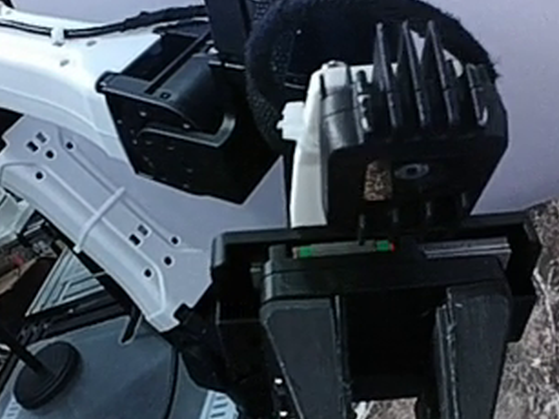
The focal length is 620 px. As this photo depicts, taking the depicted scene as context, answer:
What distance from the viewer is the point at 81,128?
322 mm

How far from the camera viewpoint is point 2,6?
1.213 feet

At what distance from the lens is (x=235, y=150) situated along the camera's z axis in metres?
0.262

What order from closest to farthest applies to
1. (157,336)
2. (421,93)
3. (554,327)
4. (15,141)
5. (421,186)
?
(421,93), (421,186), (15,141), (554,327), (157,336)

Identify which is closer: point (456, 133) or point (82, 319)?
point (456, 133)

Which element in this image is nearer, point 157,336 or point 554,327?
point 554,327

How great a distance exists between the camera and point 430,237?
0.180 m

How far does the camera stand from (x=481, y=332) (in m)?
0.161

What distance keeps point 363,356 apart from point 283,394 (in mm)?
44

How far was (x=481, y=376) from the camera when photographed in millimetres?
156

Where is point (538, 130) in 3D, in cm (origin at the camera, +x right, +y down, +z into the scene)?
(25.9, -7.9, 58.6)

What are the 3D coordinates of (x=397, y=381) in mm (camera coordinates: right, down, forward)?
(40, 58, 203)

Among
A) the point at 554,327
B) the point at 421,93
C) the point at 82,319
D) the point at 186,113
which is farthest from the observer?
the point at 82,319

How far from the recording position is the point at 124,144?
0.299 meters

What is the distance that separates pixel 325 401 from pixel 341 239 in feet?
0.160

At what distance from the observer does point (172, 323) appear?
459 millimetres

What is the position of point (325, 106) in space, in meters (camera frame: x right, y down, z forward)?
(0.009, -0.019, 0.116)

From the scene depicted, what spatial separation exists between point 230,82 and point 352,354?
0.415ft

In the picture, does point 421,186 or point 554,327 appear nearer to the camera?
point 421,186

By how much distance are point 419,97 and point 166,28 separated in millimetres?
222

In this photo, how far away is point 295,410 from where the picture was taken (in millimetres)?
155

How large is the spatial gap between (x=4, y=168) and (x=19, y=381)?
490 millimetres

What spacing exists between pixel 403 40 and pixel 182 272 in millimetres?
370
